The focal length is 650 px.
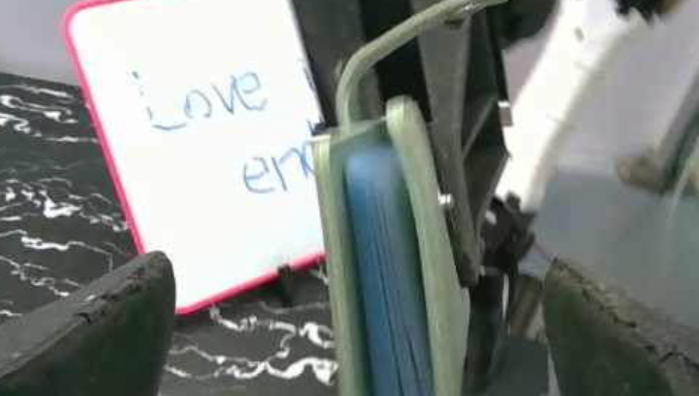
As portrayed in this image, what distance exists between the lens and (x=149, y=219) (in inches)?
23.94

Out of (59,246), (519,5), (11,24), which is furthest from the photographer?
(11,24)

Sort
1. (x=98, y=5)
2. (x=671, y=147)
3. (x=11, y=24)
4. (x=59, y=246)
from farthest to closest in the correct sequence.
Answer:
(x=11, y=24) > (x=671, y=147) > (x=59, y=246) > (x=98, y=5)

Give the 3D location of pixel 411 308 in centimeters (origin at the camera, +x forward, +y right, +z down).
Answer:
(11.8, 1.1, 2.0)

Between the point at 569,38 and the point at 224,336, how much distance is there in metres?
0.419

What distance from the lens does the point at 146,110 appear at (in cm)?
60.6

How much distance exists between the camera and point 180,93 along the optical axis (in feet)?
2.035

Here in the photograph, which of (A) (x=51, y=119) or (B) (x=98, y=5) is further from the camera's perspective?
(A) (x=51, y=119)

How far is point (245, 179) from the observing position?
650 millimetres

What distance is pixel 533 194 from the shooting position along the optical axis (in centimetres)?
58.1

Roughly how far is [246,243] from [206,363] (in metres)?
0.121

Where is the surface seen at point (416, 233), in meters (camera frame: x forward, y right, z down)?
(0.118, 0.012, 0.006)

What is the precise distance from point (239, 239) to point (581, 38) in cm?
36.8

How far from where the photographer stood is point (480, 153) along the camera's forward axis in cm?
23.4

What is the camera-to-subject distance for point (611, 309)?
0.109 meters

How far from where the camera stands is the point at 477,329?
2.098ft

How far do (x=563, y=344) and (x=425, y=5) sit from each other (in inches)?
4.49

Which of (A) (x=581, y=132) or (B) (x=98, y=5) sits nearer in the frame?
(B) (x=98, y=5)

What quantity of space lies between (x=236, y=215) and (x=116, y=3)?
8.88 inches

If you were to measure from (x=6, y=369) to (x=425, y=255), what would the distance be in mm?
66

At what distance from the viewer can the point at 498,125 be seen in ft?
0.789

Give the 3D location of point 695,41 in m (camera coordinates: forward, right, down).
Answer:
(0.761, 0.416, -0.188)

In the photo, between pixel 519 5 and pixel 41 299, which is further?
pixel 41 299
